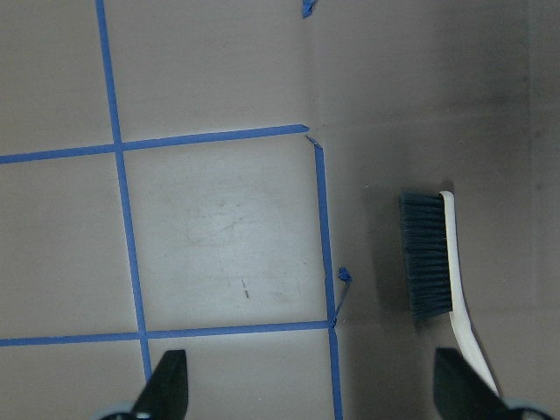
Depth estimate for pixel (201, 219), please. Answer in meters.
approximately 0.493 meters
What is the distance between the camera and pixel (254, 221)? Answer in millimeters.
approximately 489 millimeters
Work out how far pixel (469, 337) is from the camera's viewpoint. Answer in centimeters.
approximately 46.7 centimeters
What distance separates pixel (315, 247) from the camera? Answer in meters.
approximately 0.487 meters
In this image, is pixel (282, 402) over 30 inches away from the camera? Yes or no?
no
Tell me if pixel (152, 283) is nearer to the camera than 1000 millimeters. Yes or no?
yes
